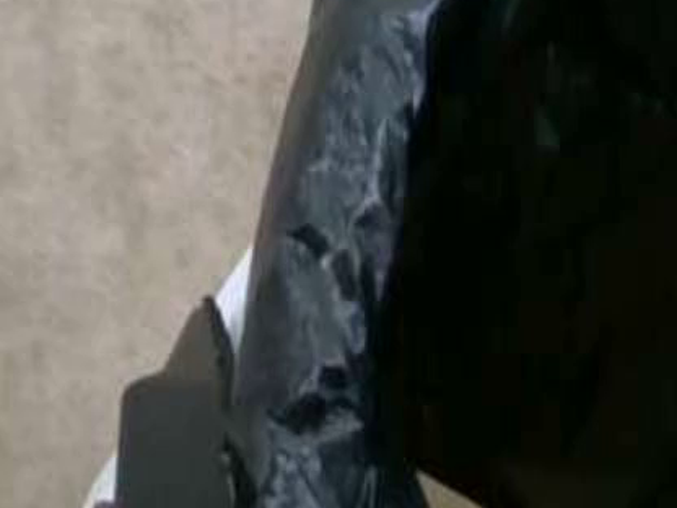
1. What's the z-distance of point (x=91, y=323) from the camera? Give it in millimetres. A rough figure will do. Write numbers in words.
five hundred forty-seven millimetres
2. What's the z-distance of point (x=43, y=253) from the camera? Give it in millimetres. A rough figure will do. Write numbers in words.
five hundred sixty-one millimetres
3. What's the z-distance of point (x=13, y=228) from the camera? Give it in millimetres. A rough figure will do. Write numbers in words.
five hundred sixty-four millimetres
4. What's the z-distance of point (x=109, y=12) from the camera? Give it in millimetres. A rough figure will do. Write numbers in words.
seven hundred millimetres
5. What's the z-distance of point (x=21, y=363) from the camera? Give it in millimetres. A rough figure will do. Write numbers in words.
five hundred fifteen millimetres
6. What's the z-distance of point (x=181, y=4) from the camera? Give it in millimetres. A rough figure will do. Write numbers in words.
seven hundred thirty-one millimetres
